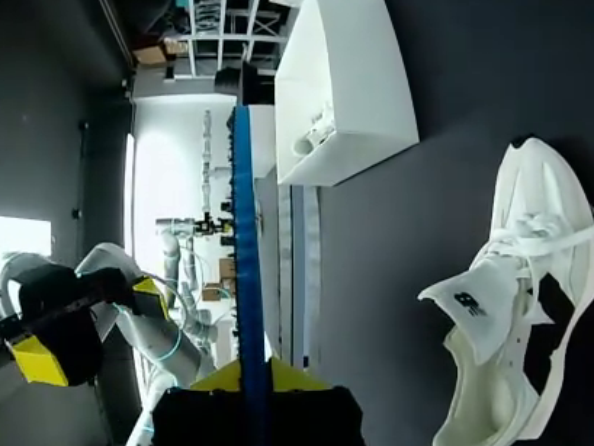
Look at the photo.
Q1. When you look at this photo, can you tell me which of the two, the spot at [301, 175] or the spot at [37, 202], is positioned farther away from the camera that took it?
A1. spot at [37, 202]

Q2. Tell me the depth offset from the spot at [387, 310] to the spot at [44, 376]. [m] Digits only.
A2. -0.40

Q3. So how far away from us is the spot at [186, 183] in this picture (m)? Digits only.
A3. 4.50

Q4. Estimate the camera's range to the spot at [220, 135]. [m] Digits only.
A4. 4.55

